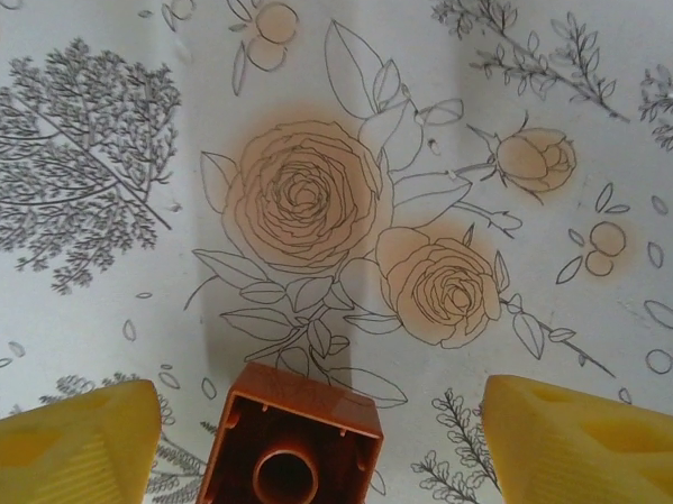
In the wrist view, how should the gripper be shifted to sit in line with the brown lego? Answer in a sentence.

Adjust 0.5 centimeters to the left and 0.4 centimeters down.

